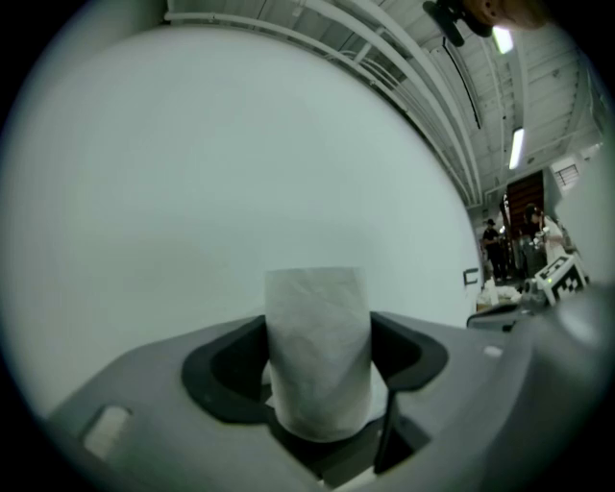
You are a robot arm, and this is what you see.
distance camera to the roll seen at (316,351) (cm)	7.9
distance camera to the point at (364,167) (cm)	29.7
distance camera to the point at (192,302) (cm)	10.6
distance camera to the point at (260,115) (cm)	19.0
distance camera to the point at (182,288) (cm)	10.4
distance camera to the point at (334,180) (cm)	23.3
